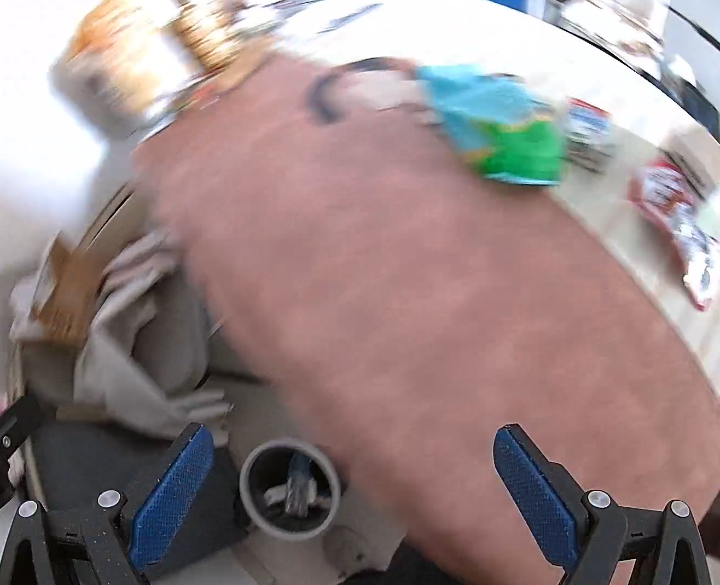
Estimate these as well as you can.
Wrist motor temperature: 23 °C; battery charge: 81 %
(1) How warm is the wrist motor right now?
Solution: It's at 23 °C.
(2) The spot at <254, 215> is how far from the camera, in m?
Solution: about 0.339 metres
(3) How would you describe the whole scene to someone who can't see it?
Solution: A large pinkish-brown surface stretches diagonally across a blurry, tilted view, mostly bare except for packets and other items towards the top and right. To the left, grey cloth and a cardboard box sit beside the table, and a round bin with some rubbish in it stands on the floor. Two gripper fingers with blue pads reach in from the bottom.
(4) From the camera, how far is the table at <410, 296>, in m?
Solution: about 0.274 metres
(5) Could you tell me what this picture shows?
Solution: It shows a gripper's view from above of a table with a pinkish-brown surface, with some colourful packets near its far edge and a bin on the floor below.
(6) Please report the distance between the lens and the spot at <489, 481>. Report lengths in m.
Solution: about 0.213 metres
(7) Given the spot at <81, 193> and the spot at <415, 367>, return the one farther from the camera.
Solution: the spot at <81, 193>
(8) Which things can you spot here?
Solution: A table with a pinkish-brown surface, a blue and green packet, a red and silver packet, a headband-like curved object, a round bin, draped grey cloth, a cardboard box and two gripper fingers.
